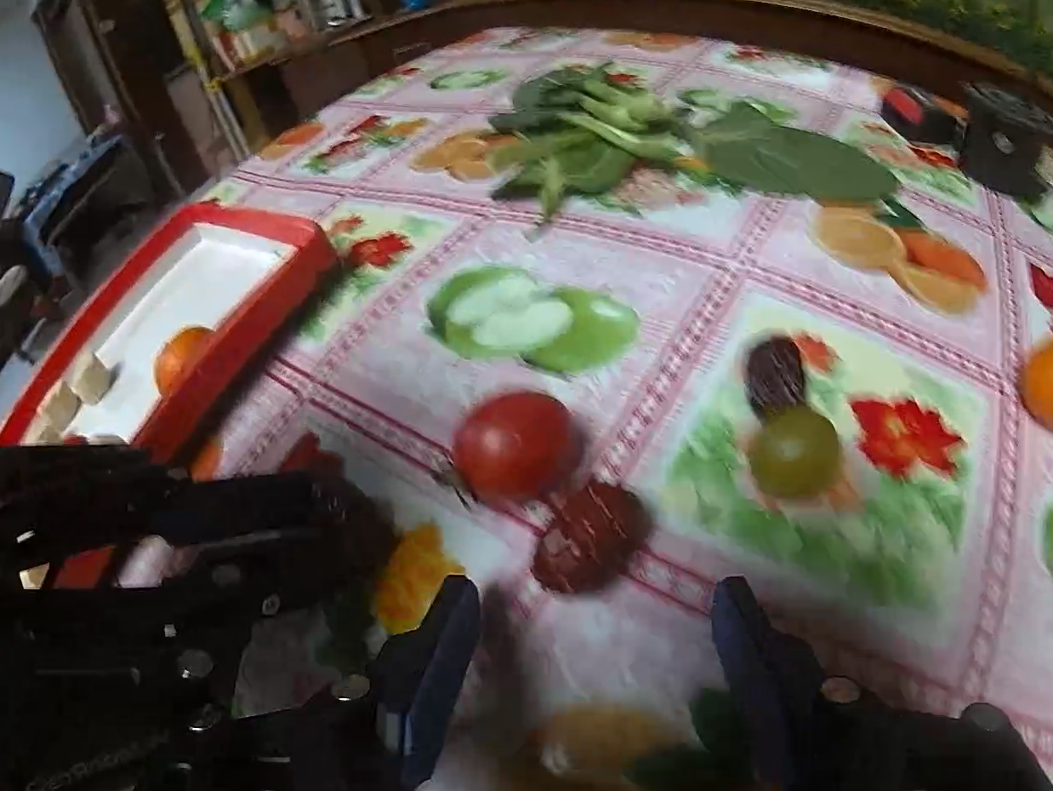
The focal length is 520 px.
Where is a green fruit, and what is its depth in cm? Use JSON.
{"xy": [794, 455], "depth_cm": 12.5}
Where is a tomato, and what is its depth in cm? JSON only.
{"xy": [515, 447], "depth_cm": 12.7}
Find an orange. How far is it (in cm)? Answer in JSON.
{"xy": [184, 346], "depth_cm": 16.3}
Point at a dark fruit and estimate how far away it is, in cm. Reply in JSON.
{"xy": [775, 374], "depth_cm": 14.3}
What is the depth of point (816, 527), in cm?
13.3
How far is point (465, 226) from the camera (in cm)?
22.7
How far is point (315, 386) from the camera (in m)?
0.182
